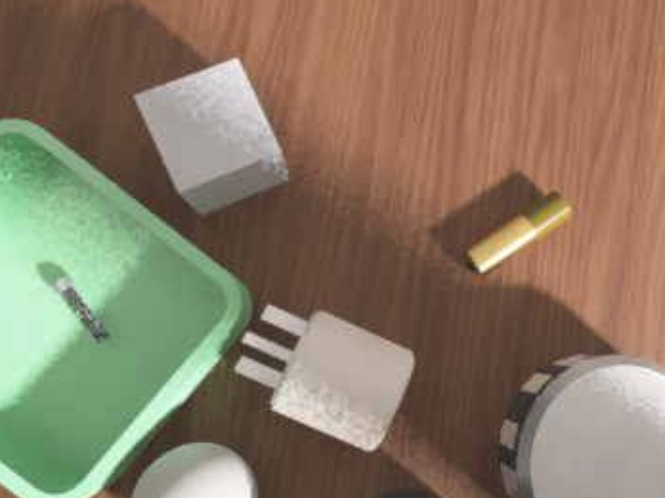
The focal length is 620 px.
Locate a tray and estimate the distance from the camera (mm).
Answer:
[16,342], 260 mm

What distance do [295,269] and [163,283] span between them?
52 mm

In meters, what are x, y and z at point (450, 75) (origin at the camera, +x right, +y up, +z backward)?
(0.054, 0.080, -0.279)

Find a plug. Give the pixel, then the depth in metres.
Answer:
(333, 376), 0.217 metres

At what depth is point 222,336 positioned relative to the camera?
23.3 centimetres

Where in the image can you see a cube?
[213, 136]

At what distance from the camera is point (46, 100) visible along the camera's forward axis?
27.8cm

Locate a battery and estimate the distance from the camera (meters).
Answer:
(516, 233), 0.254 meters

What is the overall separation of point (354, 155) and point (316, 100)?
1.17 inches

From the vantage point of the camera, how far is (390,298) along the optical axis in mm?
264

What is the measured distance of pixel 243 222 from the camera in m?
0.270

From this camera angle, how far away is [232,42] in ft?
0.924

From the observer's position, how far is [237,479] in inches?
8.80

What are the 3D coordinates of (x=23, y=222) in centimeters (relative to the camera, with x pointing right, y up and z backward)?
(-11.8, 1.0, -26.7)

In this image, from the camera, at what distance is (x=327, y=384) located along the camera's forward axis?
0.216 metres

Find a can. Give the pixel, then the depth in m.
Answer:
[610,464], 0.219 m

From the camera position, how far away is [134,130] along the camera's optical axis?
0.905 ft
